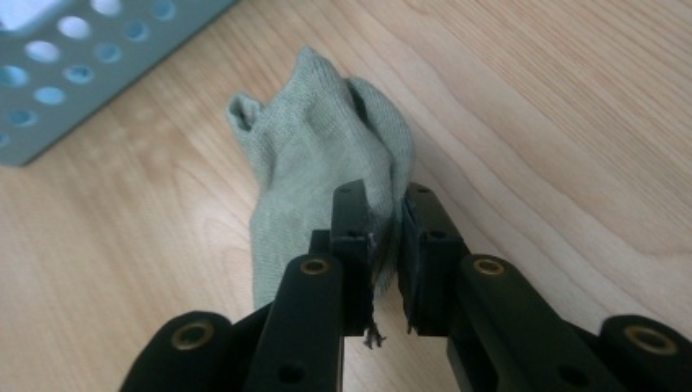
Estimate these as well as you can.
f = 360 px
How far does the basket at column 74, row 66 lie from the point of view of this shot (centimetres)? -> I'd say 14.4 centimetres.
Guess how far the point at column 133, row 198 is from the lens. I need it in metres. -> 0.155 metres or so.
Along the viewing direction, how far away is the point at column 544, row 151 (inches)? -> The camera is 5.3 inches from the point at column 544, row 151.
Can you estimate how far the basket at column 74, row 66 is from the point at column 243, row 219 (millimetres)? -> About 93 millimetres apart.
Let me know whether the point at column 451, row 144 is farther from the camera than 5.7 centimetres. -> Yes.
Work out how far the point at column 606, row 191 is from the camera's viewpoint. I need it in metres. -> It's about 0.128 metres away.
